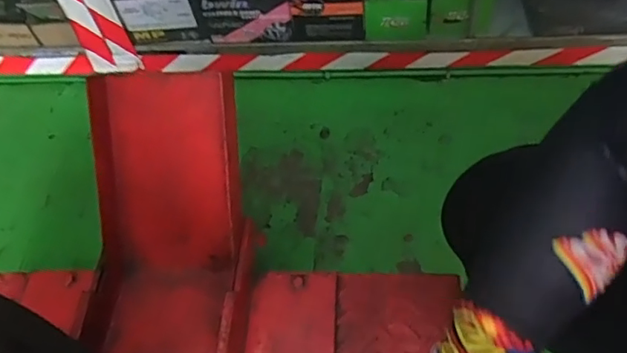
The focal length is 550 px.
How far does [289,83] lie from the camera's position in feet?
3.60

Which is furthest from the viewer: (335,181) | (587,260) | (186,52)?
(186,52)

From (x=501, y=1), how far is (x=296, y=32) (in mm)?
377

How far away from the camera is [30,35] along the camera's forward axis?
108.8cm

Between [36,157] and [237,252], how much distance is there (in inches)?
24.00

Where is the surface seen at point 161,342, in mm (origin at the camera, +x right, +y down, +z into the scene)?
(-176, 193, 654)

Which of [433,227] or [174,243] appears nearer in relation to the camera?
[174,243]

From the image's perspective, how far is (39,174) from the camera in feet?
3.44

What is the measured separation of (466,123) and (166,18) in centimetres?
58.6

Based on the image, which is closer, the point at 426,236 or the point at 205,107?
the point at 205,107

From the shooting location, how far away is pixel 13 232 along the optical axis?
0.97m

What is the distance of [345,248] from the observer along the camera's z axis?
890 millimetres

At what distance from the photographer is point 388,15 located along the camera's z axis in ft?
3.17

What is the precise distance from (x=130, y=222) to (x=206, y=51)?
18.75 inches

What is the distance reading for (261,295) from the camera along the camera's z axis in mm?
667

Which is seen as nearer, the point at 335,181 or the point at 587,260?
the point at 587,260

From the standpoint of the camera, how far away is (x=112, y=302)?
2.224 ft

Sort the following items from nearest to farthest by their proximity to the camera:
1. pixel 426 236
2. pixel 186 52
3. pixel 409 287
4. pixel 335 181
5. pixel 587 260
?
pixel 587 260, pixel 409 287, pixel 426 236, pixel 335 181, pixel 186 52

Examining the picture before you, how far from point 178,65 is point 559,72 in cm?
74.8

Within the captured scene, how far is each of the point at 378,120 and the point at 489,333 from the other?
674 millimetres

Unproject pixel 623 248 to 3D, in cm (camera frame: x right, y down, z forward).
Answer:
(21.6, 5.0, 36.9)

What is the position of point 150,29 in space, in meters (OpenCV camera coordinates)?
(-0.304, -0.276, 1.043)

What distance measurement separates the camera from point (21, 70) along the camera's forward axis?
3.795ft
